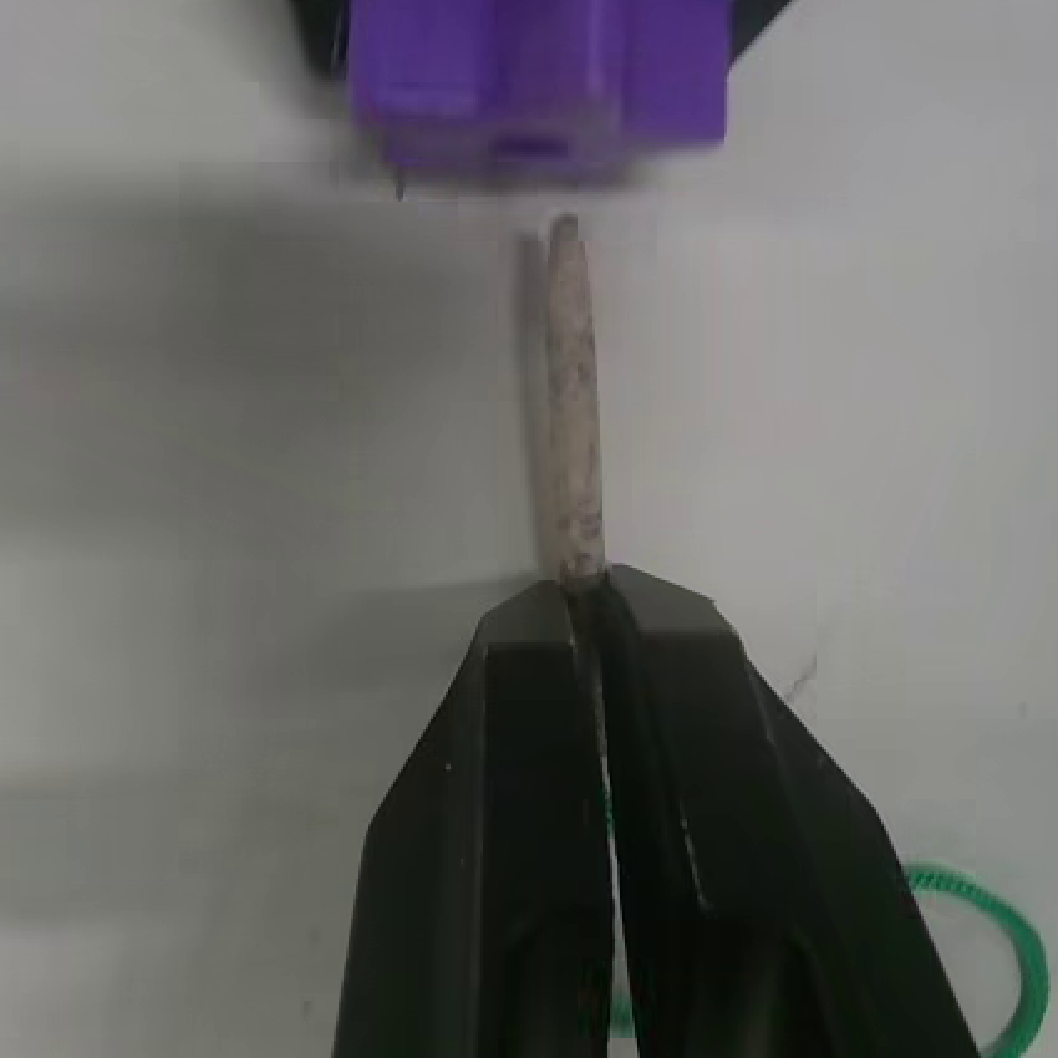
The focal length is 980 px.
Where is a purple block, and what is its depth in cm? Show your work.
Position in the image: (511, 46)
Edge pixels: (349, 48), (728, 48)
Size in the image = 728 − 349 = 379 px
True size ≈ 3.2 cm
Distance = focal length × true size / size in the image = 980 × 3.2 / 379 = 8.3 cm
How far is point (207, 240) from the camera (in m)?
0.101
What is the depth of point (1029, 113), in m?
0.109
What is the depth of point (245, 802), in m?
0.104
